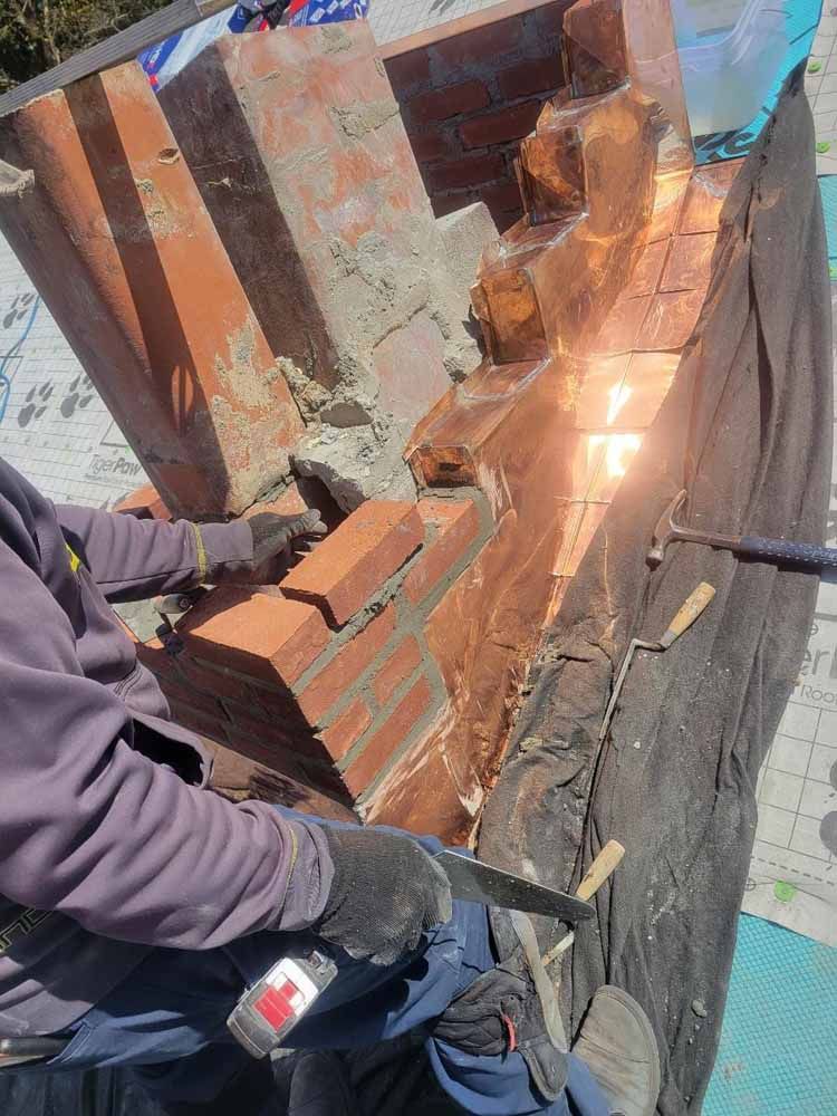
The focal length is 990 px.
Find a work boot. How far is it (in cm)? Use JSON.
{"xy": [512, 1008], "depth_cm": 119.9}
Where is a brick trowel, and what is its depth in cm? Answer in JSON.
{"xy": [508, 890], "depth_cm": 114.3}
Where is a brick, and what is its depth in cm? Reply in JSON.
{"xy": [256, 634], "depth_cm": 109.1}
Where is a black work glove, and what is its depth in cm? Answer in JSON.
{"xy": [381, 894], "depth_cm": 102.9}
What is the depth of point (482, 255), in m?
1.43
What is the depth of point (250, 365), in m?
1.21
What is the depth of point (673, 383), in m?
1.50
